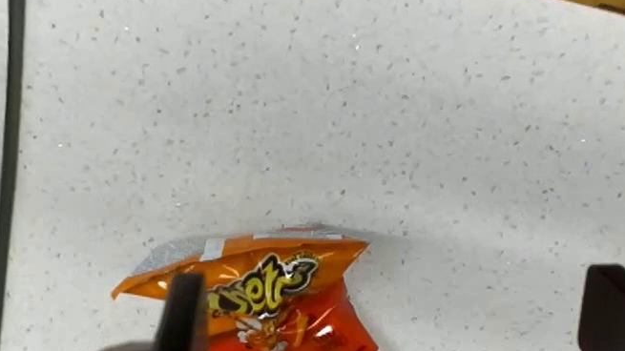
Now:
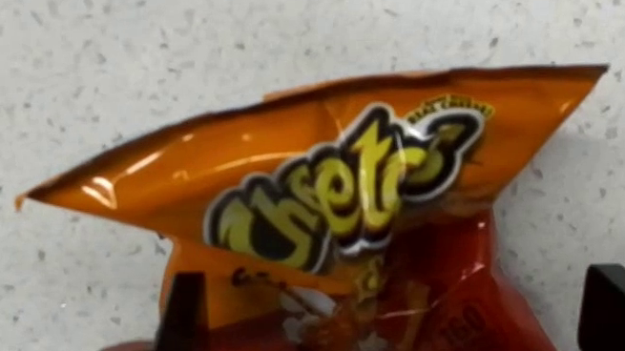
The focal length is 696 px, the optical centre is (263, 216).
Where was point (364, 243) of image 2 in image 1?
[266, 314]
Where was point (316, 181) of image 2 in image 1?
[246, 287]
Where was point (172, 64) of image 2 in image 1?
[178, 204]
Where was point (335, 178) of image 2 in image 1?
[254, 287]
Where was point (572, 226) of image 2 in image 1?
[387, 278]
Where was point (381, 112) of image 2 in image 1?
[273, 257]
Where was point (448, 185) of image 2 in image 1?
[305, 286]
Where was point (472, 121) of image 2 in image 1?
[312, 263]
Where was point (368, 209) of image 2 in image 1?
[269, 299]
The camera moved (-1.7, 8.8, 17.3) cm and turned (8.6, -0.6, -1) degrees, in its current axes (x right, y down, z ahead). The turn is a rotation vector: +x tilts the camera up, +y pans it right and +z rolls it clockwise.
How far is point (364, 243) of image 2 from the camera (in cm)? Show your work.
In image 1: (266, 314)
Lens distortion: small
Corrected for the turn = (266, 314) rotated by (-8.6, 0.6, 1) degrees = (271, 424)
Disparity in y = 424 - 243 = 181 px
Pixels from centre = 424 - 216 = 208 px
Depth = (focal length * move down - pixels from centre * move ahead) / disparity = (696 * 8.8 - 208 * 17.3) / 181 = (6124.8 - 3598.4) / 181 = 2526.4 / 181 = 14.0 cm
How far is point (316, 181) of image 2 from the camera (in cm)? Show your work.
In image 1: (246, 287)
Lens distortion: small
Corrected for the turn = (246, 287) rotated by (-8.6, 0.6, 1) degrees = (251, 395)
Disparity in y = 395 - 181 = 214 px
Pixels from centre = 395 - 216 = 179 px
Depth = (focal length * move down - pixels from centre * move ahead) / disparity = (696 * 8.8 - 179 * 17.3) / 214 = (6124.8 - 3096.7) / 214 = 3028.1 / 214 = 14.2 cm
